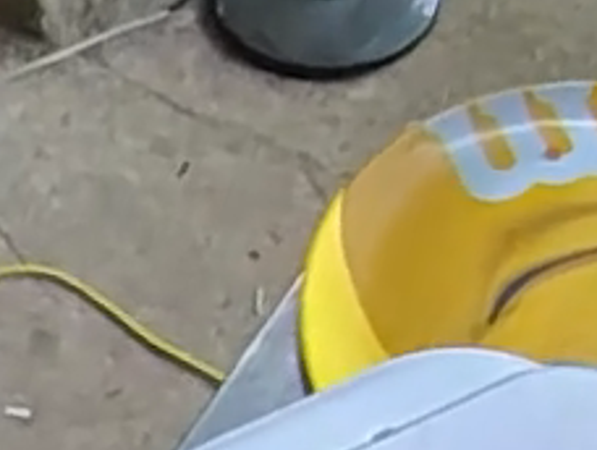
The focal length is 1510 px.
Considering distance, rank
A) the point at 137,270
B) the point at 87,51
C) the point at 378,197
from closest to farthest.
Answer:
the point at 378,197
the point at 137,270
the point at 87,51

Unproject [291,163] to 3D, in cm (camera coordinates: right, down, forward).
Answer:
(-0.7, -6.9, 170.5)

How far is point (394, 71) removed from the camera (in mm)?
1875

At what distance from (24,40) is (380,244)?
1222 mm

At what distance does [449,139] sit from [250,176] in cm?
105.0

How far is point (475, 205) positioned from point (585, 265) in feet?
0.180

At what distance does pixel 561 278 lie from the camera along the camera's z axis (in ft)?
2.147

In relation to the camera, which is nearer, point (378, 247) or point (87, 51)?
point (378, 247)

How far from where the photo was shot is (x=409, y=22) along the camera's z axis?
1889 millimetres

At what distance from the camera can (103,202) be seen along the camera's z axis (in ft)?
5.535

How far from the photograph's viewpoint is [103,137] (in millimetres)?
1722

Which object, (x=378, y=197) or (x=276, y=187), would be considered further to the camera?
(x=276, y=187)

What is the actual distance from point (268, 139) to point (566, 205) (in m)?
1.082

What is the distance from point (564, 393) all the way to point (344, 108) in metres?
1.390

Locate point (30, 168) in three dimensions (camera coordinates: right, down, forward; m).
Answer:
(-0.300, -0.062, 1.715)

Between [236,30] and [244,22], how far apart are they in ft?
0.054

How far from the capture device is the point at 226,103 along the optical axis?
177.3cm

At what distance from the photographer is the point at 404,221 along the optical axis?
0.651 meters

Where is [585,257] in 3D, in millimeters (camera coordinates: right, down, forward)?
(125, 14, 654)

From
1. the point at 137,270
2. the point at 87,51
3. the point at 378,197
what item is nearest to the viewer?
the point at 378,197

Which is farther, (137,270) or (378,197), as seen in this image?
(137,270)

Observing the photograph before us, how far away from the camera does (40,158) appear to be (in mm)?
1720

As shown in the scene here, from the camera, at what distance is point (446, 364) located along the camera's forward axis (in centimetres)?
40.5
